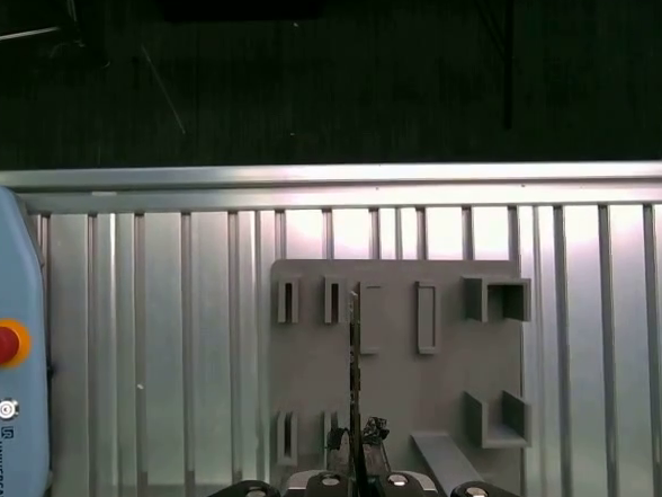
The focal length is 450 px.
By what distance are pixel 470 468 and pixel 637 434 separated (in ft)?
0.595

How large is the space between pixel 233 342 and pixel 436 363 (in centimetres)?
16.8

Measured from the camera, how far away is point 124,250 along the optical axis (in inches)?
14.53

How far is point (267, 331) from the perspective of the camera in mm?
369

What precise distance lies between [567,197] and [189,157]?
3.252 feet

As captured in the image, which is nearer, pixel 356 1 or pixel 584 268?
pixel 584 268

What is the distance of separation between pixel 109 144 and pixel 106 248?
93.2 centimetres

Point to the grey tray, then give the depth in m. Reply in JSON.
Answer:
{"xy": [439, 369], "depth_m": 0.365}

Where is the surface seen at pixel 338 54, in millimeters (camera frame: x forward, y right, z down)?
(1195, 19, -514)

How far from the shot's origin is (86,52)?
46.28 inches

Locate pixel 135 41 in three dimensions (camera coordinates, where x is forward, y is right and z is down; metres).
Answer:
(1.184, -0.519, -0.551)

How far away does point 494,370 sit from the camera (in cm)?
36.6

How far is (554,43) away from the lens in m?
1.214

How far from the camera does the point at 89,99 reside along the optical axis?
1171 mm

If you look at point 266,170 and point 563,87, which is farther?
point 563,87

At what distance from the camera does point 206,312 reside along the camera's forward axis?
368 mm

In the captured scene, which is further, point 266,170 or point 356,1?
point 356,1

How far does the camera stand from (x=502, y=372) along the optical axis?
0.366 m
